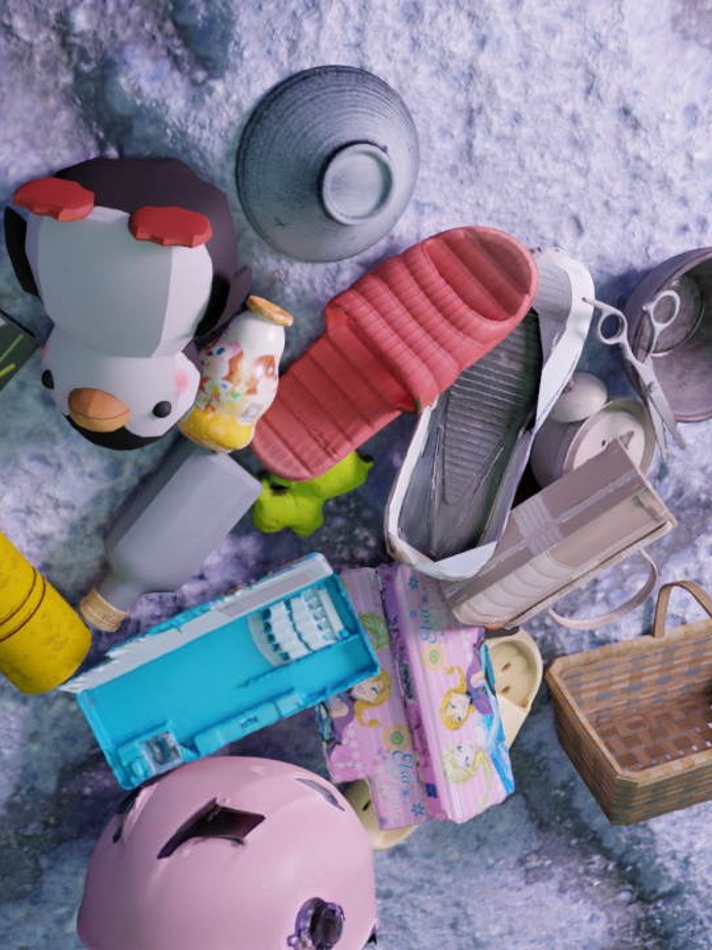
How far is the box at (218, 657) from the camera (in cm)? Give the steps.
Opposite edges: (93, 731), (354, 610)
Actual size across the view ≈ 22.3 cm
Size in the image = √((354 - 93)² + (731 - 610)²) = 288 px
Focal length ≈ 1210 px
Depth = focal length × actual size / size in the image = 1210 × 22.3 / 288 = 93.7 cm
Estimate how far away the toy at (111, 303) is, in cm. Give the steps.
Opposite edges: (126, 158), (126, 449)
Actual size across the view ≈ 19.0 cm
Size in the image = 449 - 158 = 291 px
Depth = focal length × actual size / size in the image = 1210 × 19.0 / 291 = 79.0 cm
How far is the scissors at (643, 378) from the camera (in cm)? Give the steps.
Opposite edges: (601, 301), (680, 448)
Actual size across the view ≈ 12.7 cm
Size in the image = √((680 - 601)² + (448 - 301)²) = 167 px
Depth = focal length × actual size / size in the image = 1210 × 12.7 / 167 = 92.0 cm
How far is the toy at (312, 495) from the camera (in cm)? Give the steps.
Opposite edges: (251, 510), (364, 482)
Actual size across the view ≈ 9.0 cm
Size in the image = √((364 - 251)² + (510 - 482)²) = 116 px
Depth = focal length × actual size / size in the image = 1210 × 9.0 / 116 = 93.9 cm
